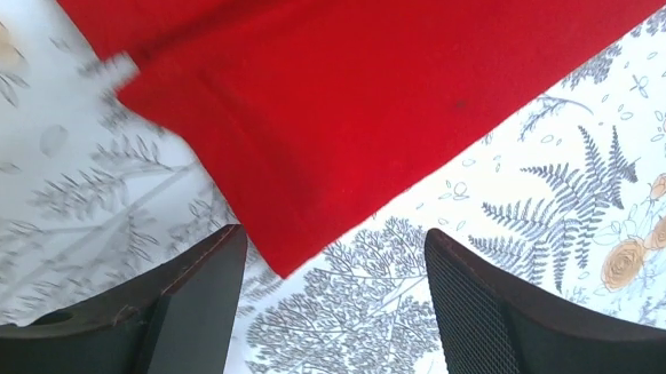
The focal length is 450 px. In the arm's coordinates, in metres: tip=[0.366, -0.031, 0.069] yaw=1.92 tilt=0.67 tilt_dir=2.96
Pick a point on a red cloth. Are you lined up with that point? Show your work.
Red cloth: pixel (333, 47)
Spot straight below the gripper: (287, 189)
Gap right in the picture ≈ 0.020 m
Gap up in the picture ≈ 0.060 m
Picture right, in the arm's axes = (cos(yaw), sin(yaw)) = (cos(1.92), sin(1.92)) = (-0.342, 0.940)
Picture up, in the arm's axes = (-sin(yaw), cos(yaw)) = (-0.940, -0.342)
Move = gap right * picture right + gap up * picture up = 0.020 * (-0.342, 0.940) + 0.060 * (-0.940, -0.342) = (-0.063, -0.002) m
Target = tip + move = (0.366, -0.031) + (-0.063, -0.002) = (0.303, -0.033) m
Distance to move = sqrt((-0.063)^2 + (-0.002)^2) = 0.063 m
Lined up (within 0.02 m)? 0.063 >= 0.02, so no
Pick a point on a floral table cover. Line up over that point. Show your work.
Floral table cover: pixel (581, 196)
Spot straight below the gripper: (287, 189)
Gap right in the picture ≈ 0.182 m
Gap up in the picture ≈ -0.026 m
Picture right, in the arm's axes = (cos(yaw), sin(yaw)) = (cos(1.92), sin(1.92)) = (-0.342, 0.940)
Picture up, in the arm's axes = (-sin(yaw), cos(yaw)) = (-0.940, -0.342)
Move = gap right * picture right + gap up * picture up = 0.182 * (-0.342, 0.940) + (-0.026) * (-0.940, -0.342) = (-0.038, 0.180) m
Target = tip + move = (0.366, -0.031) + (-0.038, 0.180) = (0.328, 0.149) m
Distance to move = sqrt((-0.038)^2 + 0.180^2) = 0.184 m
Already lined up (within 0.02 m)? 0.184 >= 0.02, so no
